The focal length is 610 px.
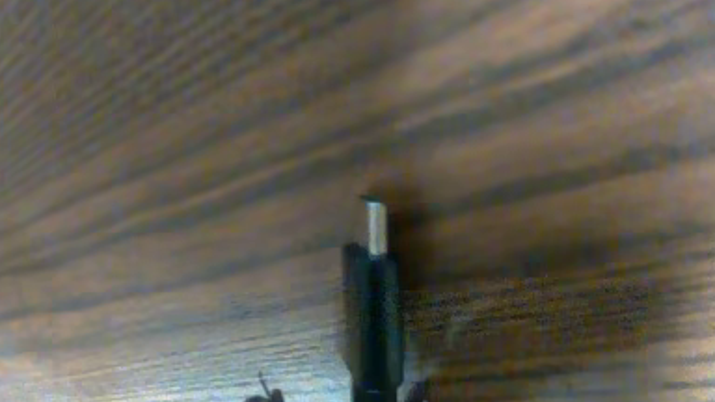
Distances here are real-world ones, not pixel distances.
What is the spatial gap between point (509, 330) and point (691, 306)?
0.074ft

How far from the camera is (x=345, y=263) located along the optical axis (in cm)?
8.7

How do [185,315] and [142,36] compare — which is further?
[185,315]

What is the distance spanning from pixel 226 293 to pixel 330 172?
1.44 inches

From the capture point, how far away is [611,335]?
7.5cm

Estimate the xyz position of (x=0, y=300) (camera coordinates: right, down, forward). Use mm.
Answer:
(-96, 27, 159)

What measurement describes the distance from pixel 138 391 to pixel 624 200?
11.7 centimetres

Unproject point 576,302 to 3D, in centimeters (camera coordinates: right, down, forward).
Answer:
(2.7, 1.3, 7.6)

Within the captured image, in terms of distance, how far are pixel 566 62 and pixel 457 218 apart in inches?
0.95

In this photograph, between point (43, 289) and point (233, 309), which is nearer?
point (233, 309)

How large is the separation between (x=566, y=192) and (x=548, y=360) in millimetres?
24

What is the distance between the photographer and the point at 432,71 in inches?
2.92

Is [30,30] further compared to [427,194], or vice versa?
[30,30]

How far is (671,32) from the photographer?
6.0 cm

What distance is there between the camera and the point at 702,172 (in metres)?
0.063

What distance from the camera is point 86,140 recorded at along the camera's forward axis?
114mm

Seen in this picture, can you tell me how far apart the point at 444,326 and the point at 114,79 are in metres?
0.069

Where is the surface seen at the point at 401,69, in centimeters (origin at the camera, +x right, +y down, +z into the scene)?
(0.5, -1.6, 7.6)

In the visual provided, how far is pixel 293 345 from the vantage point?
0.347ft

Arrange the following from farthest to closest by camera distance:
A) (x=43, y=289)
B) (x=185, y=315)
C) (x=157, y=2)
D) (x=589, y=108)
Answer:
(x=43, y=289)
(x=185, y=315)
(x=157, y=2)
(x=589, y=108)

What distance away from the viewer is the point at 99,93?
0.351 feet

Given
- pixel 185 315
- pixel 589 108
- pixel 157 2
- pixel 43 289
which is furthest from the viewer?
pixel 43 289

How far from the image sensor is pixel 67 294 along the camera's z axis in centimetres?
14.0
